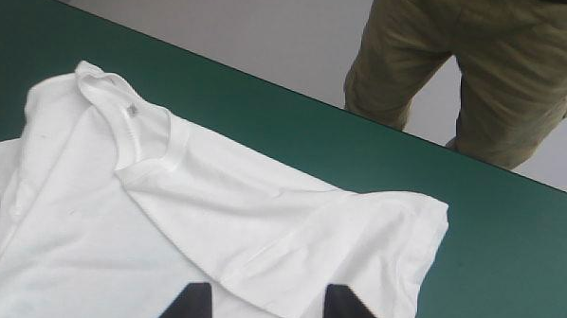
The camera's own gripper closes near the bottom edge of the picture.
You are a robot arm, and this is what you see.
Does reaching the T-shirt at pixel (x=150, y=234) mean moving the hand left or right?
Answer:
left
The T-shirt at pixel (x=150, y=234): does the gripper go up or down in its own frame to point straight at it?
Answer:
down
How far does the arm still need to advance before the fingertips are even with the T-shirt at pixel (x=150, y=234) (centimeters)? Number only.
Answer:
36.8
